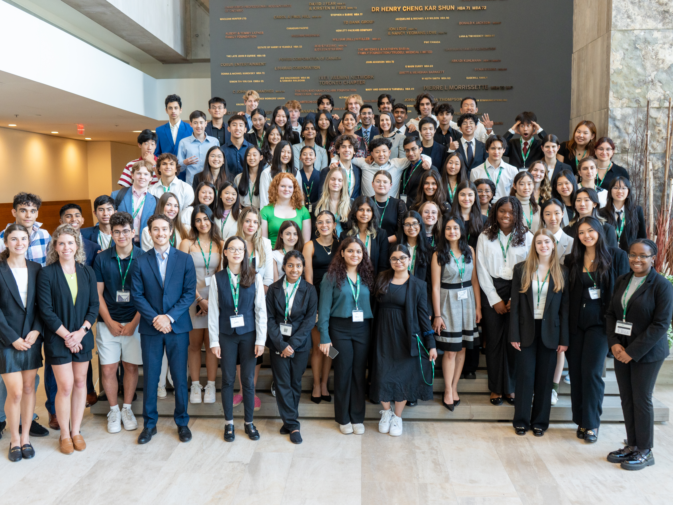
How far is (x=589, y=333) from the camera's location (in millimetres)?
4019

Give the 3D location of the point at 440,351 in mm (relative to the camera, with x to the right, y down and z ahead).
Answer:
(869, 830, 4405)

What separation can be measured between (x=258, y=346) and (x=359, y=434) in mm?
1081

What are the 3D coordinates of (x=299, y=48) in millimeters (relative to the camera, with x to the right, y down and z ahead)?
(-650, -3539, 8992)

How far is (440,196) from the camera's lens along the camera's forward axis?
16.0 feet

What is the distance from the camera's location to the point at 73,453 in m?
3.82

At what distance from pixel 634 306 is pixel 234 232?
10.7ft

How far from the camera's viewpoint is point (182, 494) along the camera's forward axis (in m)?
3.30

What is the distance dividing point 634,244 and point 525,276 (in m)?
0.76

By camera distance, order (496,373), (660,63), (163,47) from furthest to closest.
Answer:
(163,47) > (660,63) > (496,373)

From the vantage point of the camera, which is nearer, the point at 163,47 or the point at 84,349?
the point at 84,349

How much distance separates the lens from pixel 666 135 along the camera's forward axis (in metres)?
6.29

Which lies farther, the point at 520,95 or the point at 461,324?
the point at 520,95

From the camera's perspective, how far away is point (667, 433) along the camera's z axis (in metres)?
4.31

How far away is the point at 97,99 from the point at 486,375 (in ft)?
23.9

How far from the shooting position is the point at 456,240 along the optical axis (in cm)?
433

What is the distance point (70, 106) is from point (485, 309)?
25.0 ft

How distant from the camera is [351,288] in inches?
163

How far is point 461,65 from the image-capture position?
879 centimetres

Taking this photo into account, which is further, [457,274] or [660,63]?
[660,63]

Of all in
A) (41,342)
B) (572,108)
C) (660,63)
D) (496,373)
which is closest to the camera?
(41,342)

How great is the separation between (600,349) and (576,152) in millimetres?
2845

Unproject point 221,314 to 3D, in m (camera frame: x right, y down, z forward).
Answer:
(-0.89, 0.47, 3.98)
